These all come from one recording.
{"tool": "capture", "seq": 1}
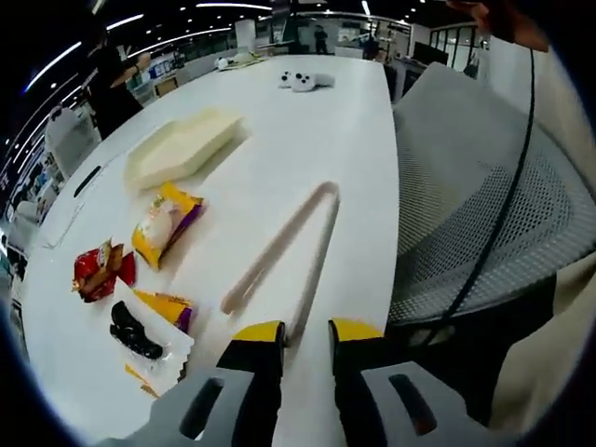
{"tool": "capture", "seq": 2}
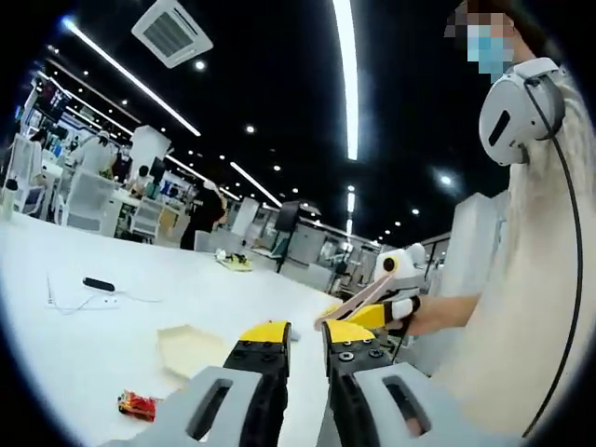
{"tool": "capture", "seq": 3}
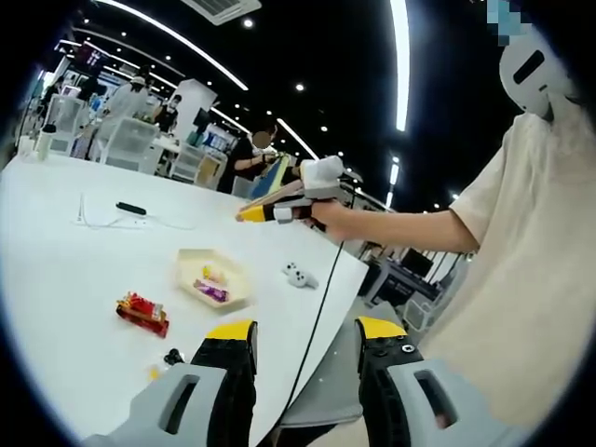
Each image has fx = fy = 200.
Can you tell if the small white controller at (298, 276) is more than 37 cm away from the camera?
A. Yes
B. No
A. Yes
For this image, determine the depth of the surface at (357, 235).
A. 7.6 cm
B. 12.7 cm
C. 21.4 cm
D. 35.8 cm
D. 35.8 cm
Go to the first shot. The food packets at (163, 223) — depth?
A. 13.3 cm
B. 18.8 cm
A. 13.3 cm
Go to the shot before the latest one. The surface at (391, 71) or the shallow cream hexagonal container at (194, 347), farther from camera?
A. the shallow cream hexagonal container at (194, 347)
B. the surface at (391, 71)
B. the surface at (391, 71)
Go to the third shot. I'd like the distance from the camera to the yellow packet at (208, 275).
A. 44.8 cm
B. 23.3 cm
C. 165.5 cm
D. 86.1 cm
A. 44.8 cm
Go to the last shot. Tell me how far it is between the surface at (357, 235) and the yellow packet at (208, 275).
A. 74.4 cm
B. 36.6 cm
B. 36.6 cm
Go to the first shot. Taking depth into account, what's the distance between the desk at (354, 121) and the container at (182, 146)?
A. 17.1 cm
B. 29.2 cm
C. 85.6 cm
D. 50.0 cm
B. 29.2 cm
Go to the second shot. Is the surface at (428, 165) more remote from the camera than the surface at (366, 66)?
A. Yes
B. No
A. Yes
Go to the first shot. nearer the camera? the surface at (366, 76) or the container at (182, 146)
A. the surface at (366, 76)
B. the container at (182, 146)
B. the container at (182, 146)
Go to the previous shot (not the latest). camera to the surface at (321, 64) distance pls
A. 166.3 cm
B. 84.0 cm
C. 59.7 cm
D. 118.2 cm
A. 166.3 cm
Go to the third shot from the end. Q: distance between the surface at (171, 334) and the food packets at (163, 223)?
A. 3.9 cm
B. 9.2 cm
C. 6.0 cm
B. 9.2 cm
